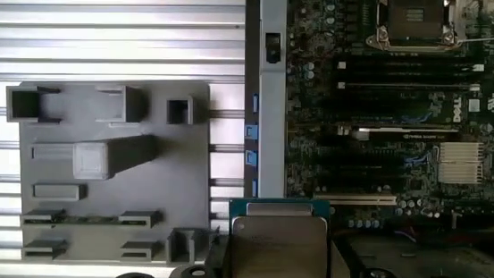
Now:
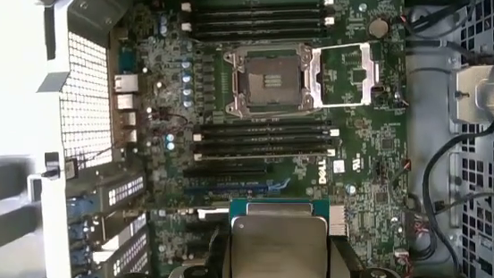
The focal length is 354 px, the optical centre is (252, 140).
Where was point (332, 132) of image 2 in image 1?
[475, 67]
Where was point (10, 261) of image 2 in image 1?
[126, 190]
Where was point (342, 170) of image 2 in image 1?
[477, 109]
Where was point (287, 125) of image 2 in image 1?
[425, 61]
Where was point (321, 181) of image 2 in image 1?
[455, 119]
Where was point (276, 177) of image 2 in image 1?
[411, 113]
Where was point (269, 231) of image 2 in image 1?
moved
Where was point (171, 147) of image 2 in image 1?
[310, 75]
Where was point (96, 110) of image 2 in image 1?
hidden
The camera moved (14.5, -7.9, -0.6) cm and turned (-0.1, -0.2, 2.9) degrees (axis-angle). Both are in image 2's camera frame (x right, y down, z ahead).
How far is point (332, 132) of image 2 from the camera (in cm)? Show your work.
Match in image 1: (475, 67)
Lens distortion: small
Without the rotation = (475, 67) rotated by (0.1, 0.2, -2.9) degrees = (473, 55)
Shift in x = 473 - 332 = 141 px
Pixels from centre = 473 - 252 = 221 px
Depth = (focal length * move right - pixels from centre * move ahead) / shift = (354 * 14.5 - 221 * (-0.6)) / 141 = (5133 - (-132.6)) / 141 = 5265.6 / 141 = 37.3 cm
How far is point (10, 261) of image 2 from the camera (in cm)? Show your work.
Match in image 1: (126, 190)
Lens distortion: small
Without the rotation = (126, 190) rotated by (0.1, 0.2, -2.9) degrees = (130, 196)
Shift in x = 130 - 10 = 120 px
Pixels from centre = 130 - 252 = -122 px
Depth = (focal length * move right - pixels from centre * move ahead) / shift = (354 * 14.5 - (-122) * (-0.6)) / 120 = (5133 - 73.2) / 120 = 5059.8 / 120 = 42.2 cm
